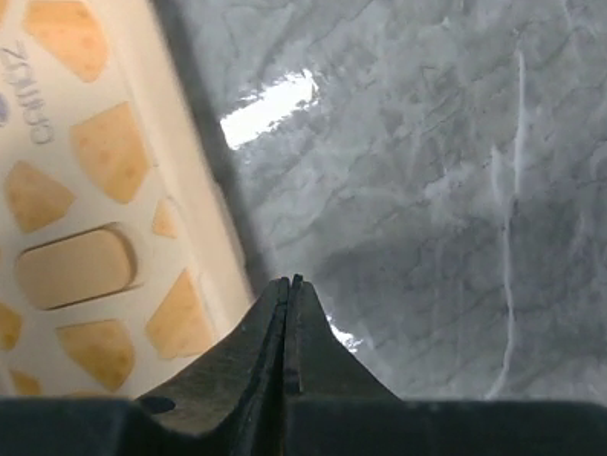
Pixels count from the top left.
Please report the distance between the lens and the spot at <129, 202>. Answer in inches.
6 inches
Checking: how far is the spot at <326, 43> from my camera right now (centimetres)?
15 centimetres
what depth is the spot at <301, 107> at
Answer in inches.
6 inches
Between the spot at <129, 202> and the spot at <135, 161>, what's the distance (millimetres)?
12 millimetres
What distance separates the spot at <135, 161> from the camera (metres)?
0.16 metres
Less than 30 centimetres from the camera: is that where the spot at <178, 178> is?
yes
